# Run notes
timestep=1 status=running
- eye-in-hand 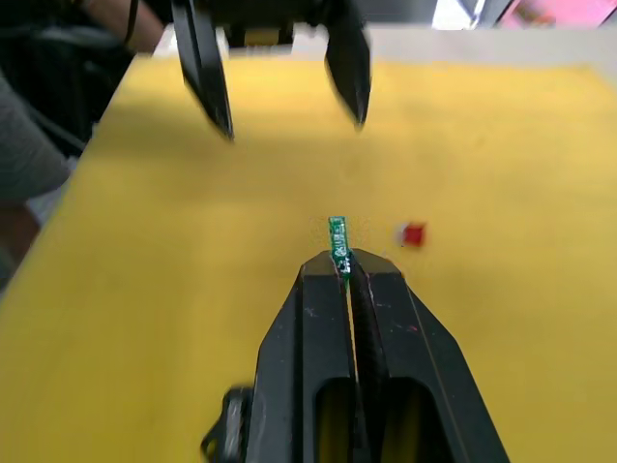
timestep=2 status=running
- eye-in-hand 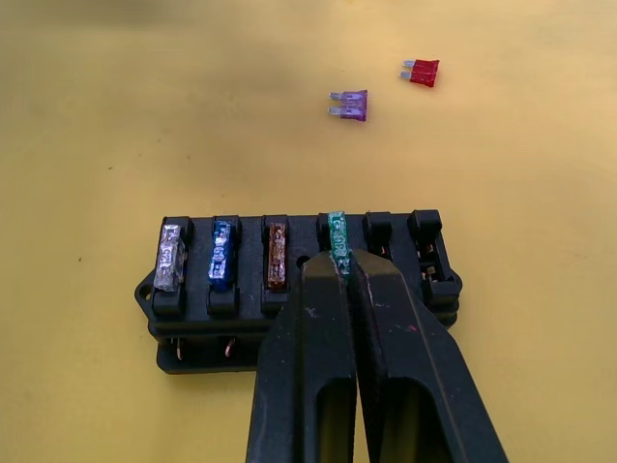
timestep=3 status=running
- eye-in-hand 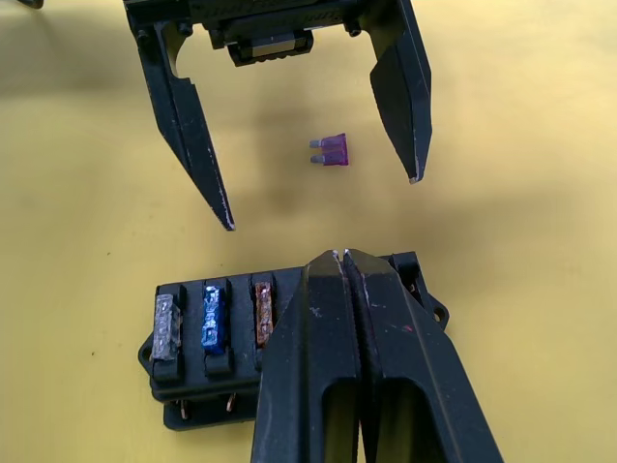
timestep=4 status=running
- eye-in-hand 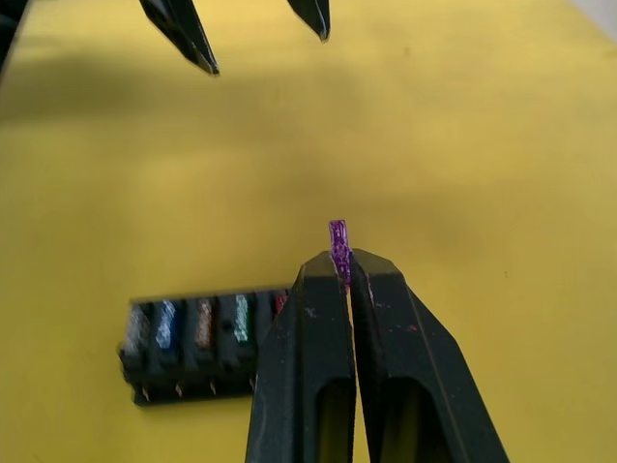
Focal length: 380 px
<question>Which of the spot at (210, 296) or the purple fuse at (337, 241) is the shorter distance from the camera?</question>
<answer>the purple fuse at (337, 241)</answer>
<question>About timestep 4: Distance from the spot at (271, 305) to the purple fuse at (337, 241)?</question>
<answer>7.8 cm</answer>
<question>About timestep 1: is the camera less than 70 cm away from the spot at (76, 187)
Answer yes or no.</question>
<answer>yes</answer>
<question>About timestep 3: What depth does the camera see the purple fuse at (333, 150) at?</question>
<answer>18.8 cm</answer>
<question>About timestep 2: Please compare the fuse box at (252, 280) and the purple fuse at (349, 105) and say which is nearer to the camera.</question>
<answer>the fuse box</answer>
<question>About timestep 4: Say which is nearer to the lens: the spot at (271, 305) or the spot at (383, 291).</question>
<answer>the spot at (383, 291)</answer>
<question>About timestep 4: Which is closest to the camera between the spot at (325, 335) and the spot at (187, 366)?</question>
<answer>the spot at (325, 335)</answer>
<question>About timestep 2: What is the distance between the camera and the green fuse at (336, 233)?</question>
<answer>11.2 cm</answer>
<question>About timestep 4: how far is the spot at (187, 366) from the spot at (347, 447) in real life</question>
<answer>11.0 cm</answer>
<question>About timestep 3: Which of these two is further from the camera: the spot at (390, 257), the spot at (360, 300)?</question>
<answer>the spot at (390, 257)</answer>
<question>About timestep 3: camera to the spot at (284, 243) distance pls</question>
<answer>16.8 cm</answer>
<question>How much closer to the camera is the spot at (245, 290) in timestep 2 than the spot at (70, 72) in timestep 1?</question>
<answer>72.5 cm</answer>
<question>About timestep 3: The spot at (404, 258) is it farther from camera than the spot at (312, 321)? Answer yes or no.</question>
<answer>yes</answer>
